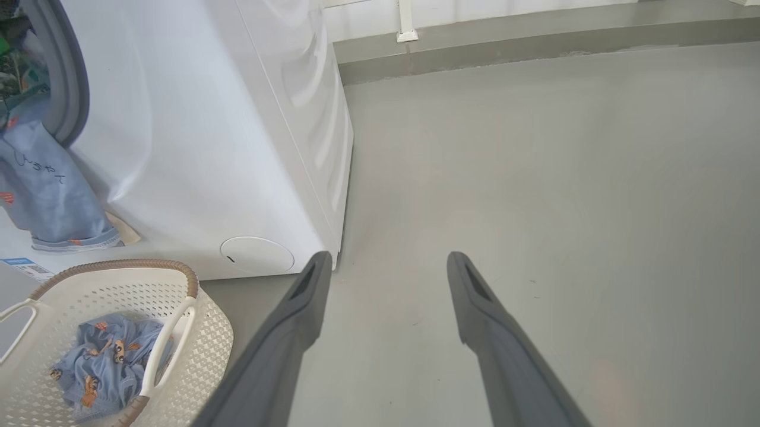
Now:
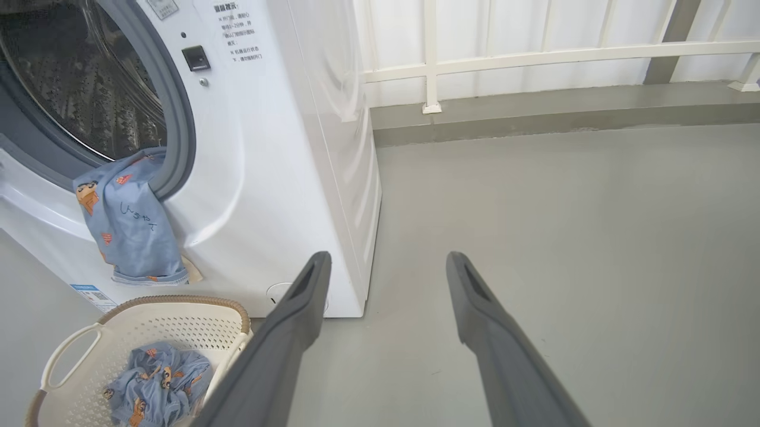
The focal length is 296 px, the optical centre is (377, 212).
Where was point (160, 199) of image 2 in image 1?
[63, 144]
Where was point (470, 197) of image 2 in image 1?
[452, 133]
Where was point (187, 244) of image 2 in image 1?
[111, 199]
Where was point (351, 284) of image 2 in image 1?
[316, 233]
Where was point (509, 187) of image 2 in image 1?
[494, 119]
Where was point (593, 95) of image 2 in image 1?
[585, 15]
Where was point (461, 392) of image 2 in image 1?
[446, 341]
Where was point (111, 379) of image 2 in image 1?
[59, 359]
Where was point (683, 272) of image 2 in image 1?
[683, 199]
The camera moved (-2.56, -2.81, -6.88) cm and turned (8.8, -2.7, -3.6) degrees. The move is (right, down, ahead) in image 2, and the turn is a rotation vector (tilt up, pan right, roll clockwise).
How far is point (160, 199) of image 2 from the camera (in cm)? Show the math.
In image 1: (63, 144)
Lens distortion: too large to triangulate
Depth ~ 39.8 cm
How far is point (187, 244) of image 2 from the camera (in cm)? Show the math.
In image 1: (111, 199)
Lens distortion: too large to triangulate
Depth ~ 42.7 cm
